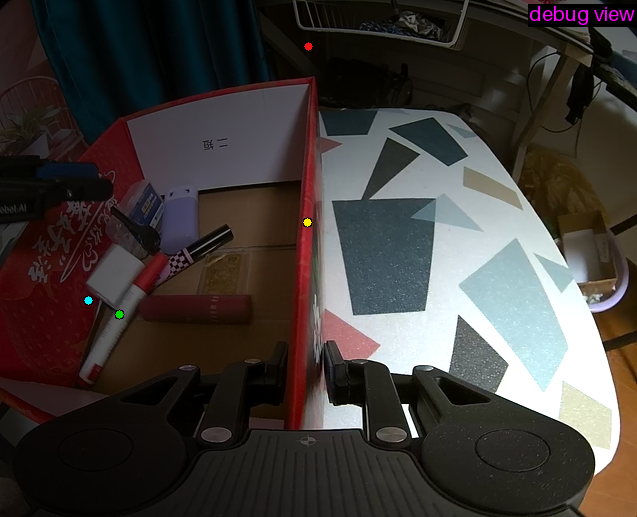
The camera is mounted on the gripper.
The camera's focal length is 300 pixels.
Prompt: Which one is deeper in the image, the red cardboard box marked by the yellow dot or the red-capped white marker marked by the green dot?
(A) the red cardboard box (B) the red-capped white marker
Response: (B) the red-capped white marker

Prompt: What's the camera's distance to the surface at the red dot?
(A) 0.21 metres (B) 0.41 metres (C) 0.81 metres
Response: (C) 0.81 metres

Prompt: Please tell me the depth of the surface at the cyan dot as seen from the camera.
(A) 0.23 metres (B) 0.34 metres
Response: (A) 0.23 metres

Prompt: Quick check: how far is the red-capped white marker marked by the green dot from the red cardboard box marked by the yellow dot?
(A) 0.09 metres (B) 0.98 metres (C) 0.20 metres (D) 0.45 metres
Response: (C) 0.20 metres

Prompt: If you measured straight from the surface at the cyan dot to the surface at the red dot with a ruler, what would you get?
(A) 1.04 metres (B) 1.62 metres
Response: (A) 1.04 metres

